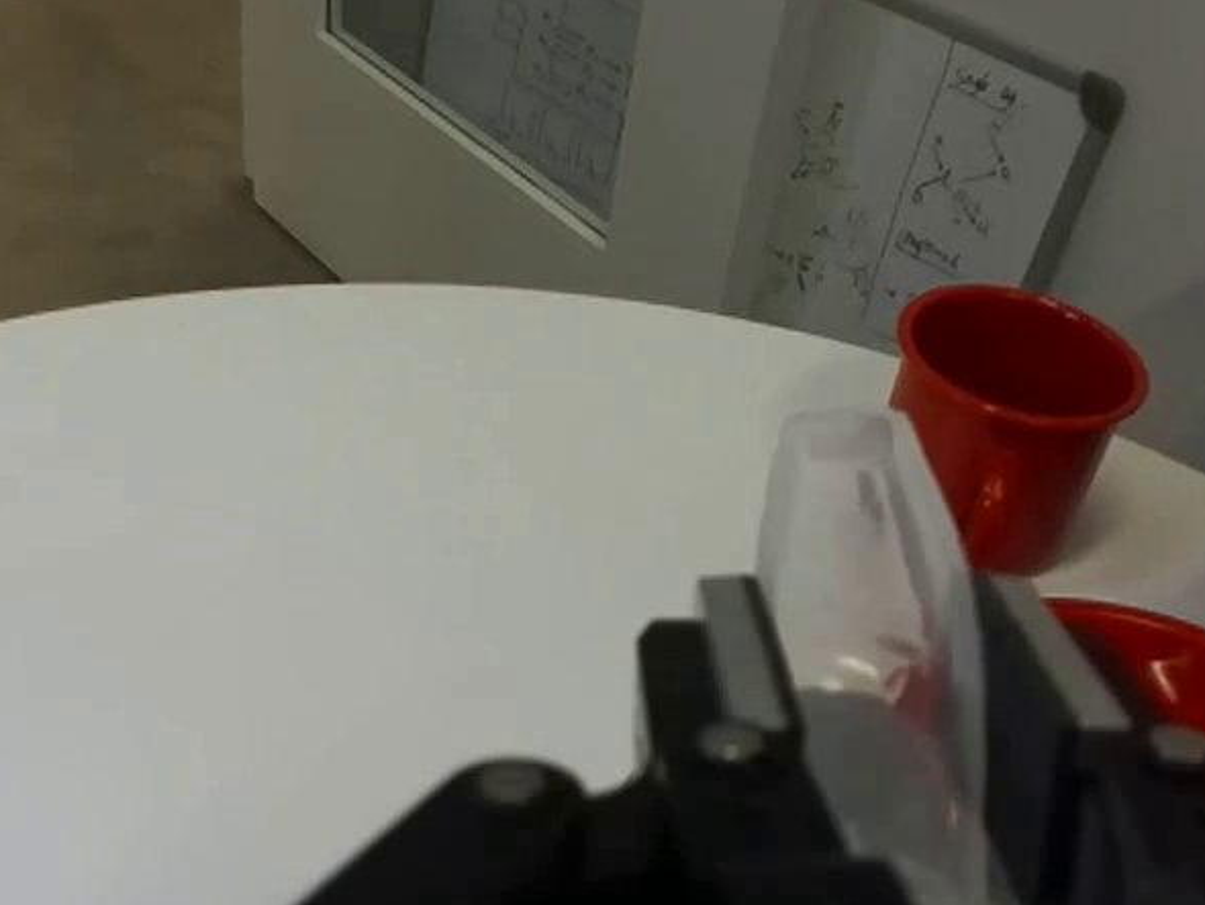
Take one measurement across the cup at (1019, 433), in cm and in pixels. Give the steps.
Physical span: about 7.5 cm
Endpoints: (900, 367), (1091, 473)
Span in pixels = sqrt((1091 - 900)^2 + (473 - 367)^2) = 218 px
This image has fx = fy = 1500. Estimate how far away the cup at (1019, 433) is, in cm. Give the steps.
Distance from the camera = focal length * physical span / span in pixels = 1500 * 7.5 / 218 = 51.6 cm
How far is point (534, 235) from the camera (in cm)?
160.4
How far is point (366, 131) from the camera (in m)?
1.827
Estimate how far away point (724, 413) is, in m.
0.641
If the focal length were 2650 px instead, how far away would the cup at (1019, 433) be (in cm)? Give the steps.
Distance from the camera = focal length * physical span / span in pixels = 2650 * 7.5 / 218 = 91.2 cm
